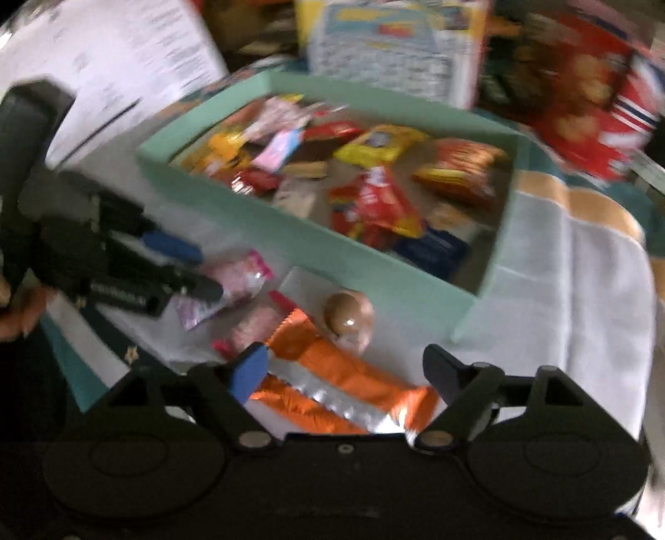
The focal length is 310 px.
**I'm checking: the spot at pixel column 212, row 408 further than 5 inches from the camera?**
No

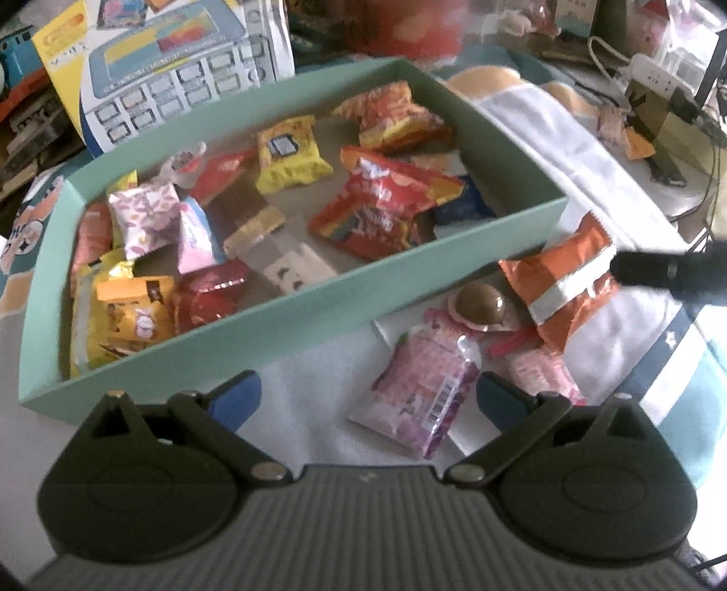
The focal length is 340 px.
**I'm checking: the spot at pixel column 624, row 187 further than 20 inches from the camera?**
No

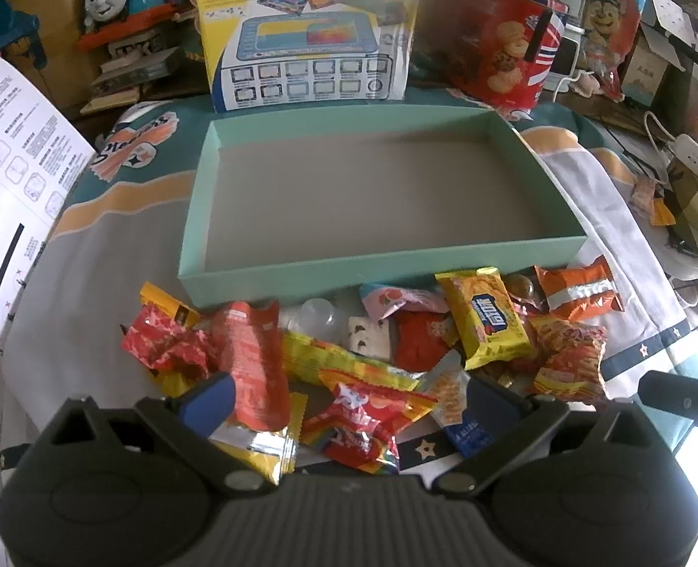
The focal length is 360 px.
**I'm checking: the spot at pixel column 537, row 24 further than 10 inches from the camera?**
Yes

